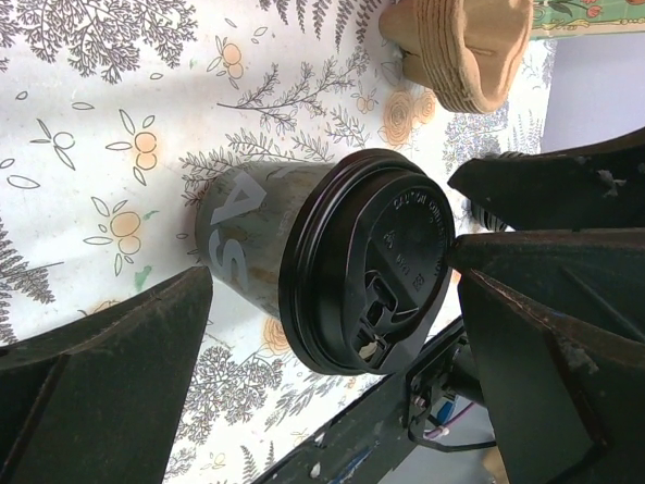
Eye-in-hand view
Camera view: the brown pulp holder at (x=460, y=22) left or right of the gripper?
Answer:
I'm going with right.
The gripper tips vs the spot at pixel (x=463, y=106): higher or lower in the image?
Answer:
In the image, the gripper tips appear lower than the spot at pixel (x=463, y=106).
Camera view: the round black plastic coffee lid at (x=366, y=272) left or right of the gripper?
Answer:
I'm going with right.
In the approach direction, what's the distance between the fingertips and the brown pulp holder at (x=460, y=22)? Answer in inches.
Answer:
Approximately 6.0 in.
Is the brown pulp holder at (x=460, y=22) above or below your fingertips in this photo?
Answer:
In the photo, the brown pulp holder at (x=460, y=22) is above the fingertips.
